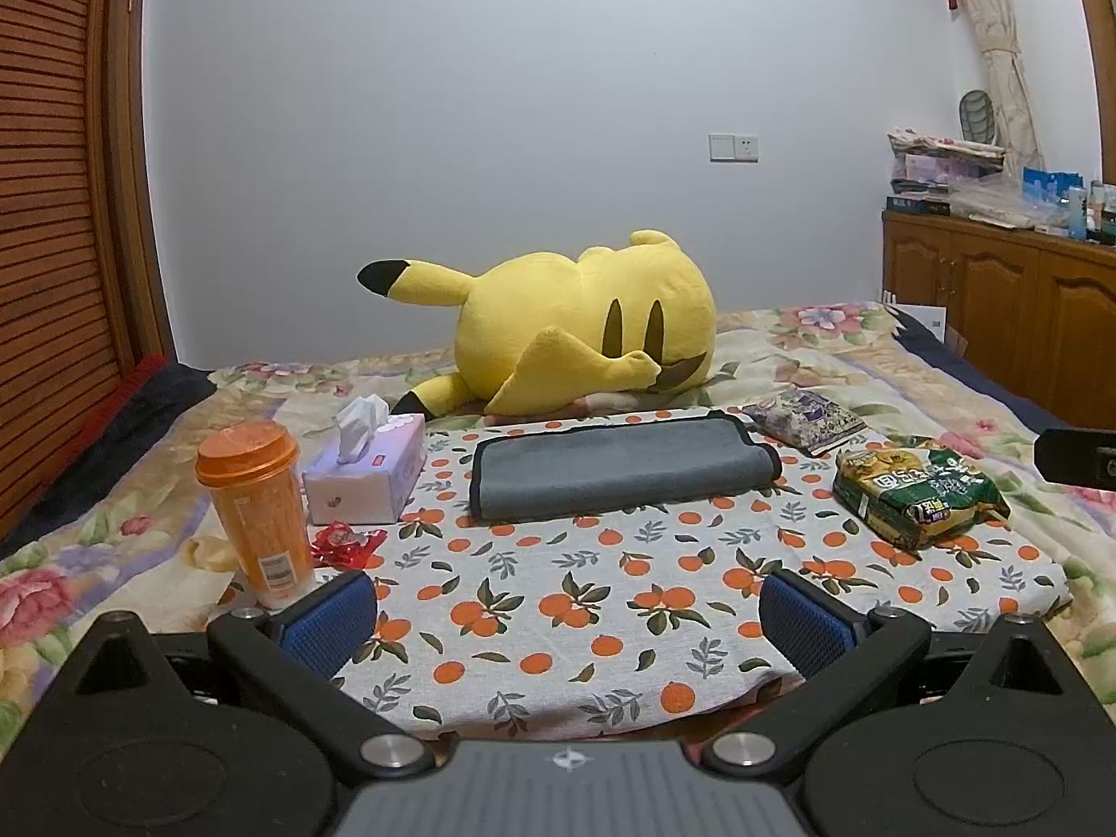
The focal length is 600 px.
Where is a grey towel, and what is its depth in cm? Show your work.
Location: (621, 472)
Edge pixels: (469, 483), (775, 448)
Size in the image = √((775 − 469)² + (483 − 448)²) = 308 px
Actual size ≈ 30.8 cm
Distance = focal length × actual size ÷ size in the image = 600 × 30.8 ÷ 308 = 60.0 cm
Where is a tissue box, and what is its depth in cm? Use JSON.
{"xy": [367, 472], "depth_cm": 53.1}
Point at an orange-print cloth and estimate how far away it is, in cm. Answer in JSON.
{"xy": [567, 604], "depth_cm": 42.6}
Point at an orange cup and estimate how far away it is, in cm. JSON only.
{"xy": [253, 512], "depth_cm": 38.8}
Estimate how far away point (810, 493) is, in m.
0.55
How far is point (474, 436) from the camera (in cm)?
74.7
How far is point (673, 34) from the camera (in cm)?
160.0
